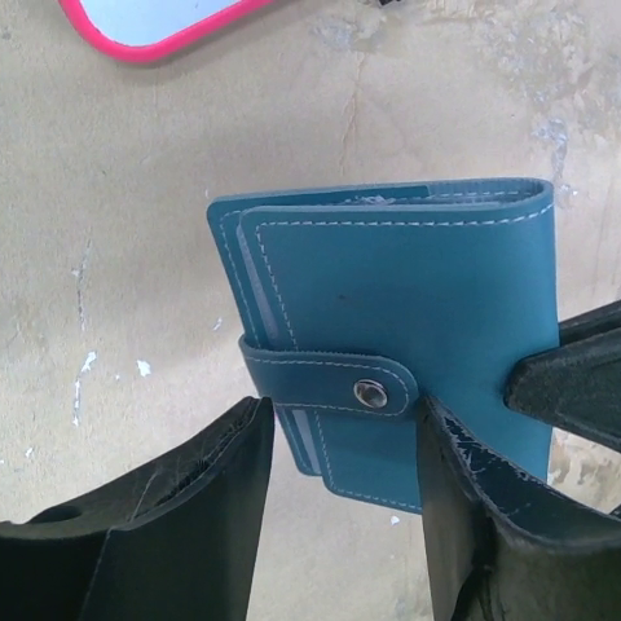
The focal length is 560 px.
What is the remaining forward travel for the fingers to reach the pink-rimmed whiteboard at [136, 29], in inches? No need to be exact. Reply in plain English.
The pink-rimmed whiteboard at [136, 29] lies ahead of the gripper tips, along the gripper axis, by 5 in.
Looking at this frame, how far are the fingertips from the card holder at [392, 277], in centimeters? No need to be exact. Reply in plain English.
The gap from the gripper tips to the card holder at [392, 277] is around 4 cm.
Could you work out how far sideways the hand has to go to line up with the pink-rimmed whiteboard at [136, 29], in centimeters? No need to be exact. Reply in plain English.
With respect to the gripper tips, the lateral displacement of the pink-rimmed whiteboard at [136, 29] is 8 cm left.
